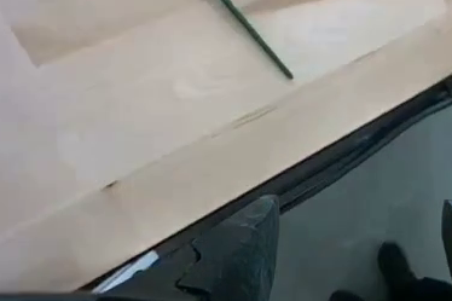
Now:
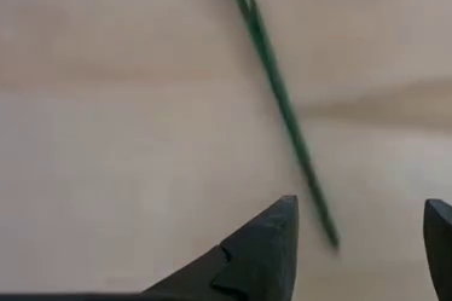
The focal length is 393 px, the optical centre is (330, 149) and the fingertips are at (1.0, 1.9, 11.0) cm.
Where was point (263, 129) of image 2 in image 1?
[227, 27]
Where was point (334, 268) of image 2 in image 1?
[294, 91]
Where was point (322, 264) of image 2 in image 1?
[287, 91]
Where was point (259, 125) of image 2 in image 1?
[223, 26]
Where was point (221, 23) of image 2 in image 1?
out of view
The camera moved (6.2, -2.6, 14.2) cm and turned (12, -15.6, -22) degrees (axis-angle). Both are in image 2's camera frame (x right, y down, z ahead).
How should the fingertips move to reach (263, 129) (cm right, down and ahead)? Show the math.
Same point in image 1: (227, 27)
Lens distortion: small
Corrected for the turn = (227, 27) rotated by (-12, 15.6, 22) degrees = (371, 105)
Shift in x = 371 - 263 = 108 px
Pixels from centre = 371 - 330 = 41 px
Depth = (focal length * move right - pixels from centre * move ahead) / shift = (393 * 6.2 - 41 * 14.2) / 108 = (2436.6 - 582.2) / 108 = 1854.4 / 108 = 17.2 cm
Right of the camera = (x - centre x) * depth / focal length = (263 - 330) * 17.2 / 393 = -2.9 cm
Down from the camera = (y - centre y) * depth / focal length = (129 - 149) * 17.2 / 393 = -0.9 cm
Offset = (right, down, depth) - fingertips = (-2.9, -0.9, 17.2) - (1.0, 1.9, 11.0) = (-3.9, -2.8, 6.2) cm
Would closing now pinch that exact spot? no
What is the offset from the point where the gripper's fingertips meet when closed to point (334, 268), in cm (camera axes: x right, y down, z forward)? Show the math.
Same point in image 1: (294, 91)
Lens distortion: small
Corrected for the turn = (294, 91) rotated by (-12, 15.6, 22) degrees = (408, 183)
Shift in y = 183 - 268 = -85 px
Pixels from centre = 183 - 149 = 34 px
Depth = (focal length * move down - pixels from centre * move ahead) / shift = (393 * (-2.6) - 34 * 14.2) / (-85) = (-1021.8 - 482.8) / (-85) = -1504.6 / (-85) = 17.7 cm
Right of the camera = (x - centre x) * depth / focal length = (334 - 330) * 17.7 / 393 = 0.2 cm
Down from the camera = (y - centre y) * depth / focal length = (268 - 149) * 17.7 / 393 = 5.4 cm
Offset = (right, down, depth) - fingertips = (0.2, 5.4, 17.7) - (1.0, 1.9, 11.0) = (-0.8, 3.5, 6.7) cm
Would closing now pinch that exact spot? no
